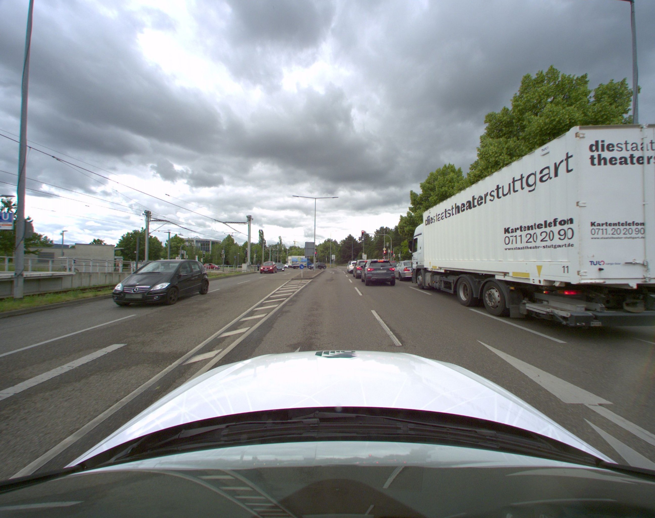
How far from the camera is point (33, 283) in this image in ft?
44.0

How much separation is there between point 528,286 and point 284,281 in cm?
1439

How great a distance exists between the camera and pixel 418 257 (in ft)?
40.5

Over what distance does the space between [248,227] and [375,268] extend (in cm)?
2596

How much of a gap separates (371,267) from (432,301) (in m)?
5.38

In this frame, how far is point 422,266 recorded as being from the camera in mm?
11746

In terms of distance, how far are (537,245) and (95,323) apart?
402 inches

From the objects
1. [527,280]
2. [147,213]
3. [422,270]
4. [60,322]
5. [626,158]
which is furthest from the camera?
[147,213]

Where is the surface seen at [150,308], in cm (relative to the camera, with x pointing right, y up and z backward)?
(-603, -166, -815)

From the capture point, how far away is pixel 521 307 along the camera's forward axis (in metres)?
5.73

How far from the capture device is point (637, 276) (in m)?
4.09

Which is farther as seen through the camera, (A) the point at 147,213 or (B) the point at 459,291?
(A) the point at 147,213

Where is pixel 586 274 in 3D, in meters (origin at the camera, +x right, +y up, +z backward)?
(4.26, -0.27, -4.11)

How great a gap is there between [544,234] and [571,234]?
0.56 meters

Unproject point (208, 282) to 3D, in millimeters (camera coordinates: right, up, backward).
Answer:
(-5813, -1174, -11505)

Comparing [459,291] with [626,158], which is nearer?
[626,158]

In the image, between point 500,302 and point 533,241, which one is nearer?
point 533,241

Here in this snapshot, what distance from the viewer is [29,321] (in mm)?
6413

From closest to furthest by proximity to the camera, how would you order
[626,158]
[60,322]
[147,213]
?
[626,158]
[60,322]
[147,213]

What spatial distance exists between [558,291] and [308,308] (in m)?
5.93

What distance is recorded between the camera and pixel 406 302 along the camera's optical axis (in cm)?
860

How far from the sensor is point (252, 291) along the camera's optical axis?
12.1 metres

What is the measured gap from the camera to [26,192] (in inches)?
327
